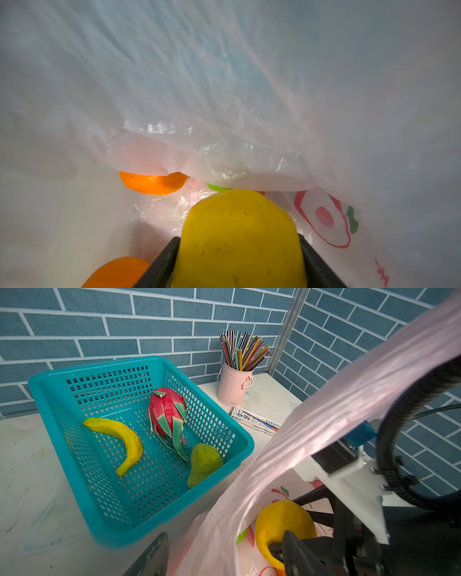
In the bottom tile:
<question>Relative to where the hand is now, is the yellow banana at [132, 443] left or right?
A) right
B) left</question>
<answer>B</answer>
<question>Determine whether the teal basket at [96, 367] is within 20 centimeters of the end-effector fingertips.
A) No
B) Yes</question>
<answer>A</answer>
<question>is it lined up with the green fruit at [203, 462] within 5 centimeters or not
A) Yes
B) No</question>
<answer>B</answer>
<question>Find the left/right offset of the yellow fruit at [279, 520] relative to the tips of the gripper.
A) left: 6.6 centimeters
B) right: 6.6 centimeters</question>
<answer>B</answer>
<question>What's the lateral misalignment of the dragon fruit at [167, 413] relative to the jaws?
A) right: 11.7 centimeters
B) left: 11.7 centimeters</question>
<answer>B</answer>
<question>what's the forward distance to the dragon fruit at [167, 413] from the fingertips along the gripper's pointing direction
A) 27.1 centimeters
B) 14.8 centimeters</question>
<answer>A</answer>
<question>How far off is the green fruit at [203, 462] from whoever took this picture?
A) 29.7 centimeters
B) 14.7 centimeters</question>
<answer>A</answer>
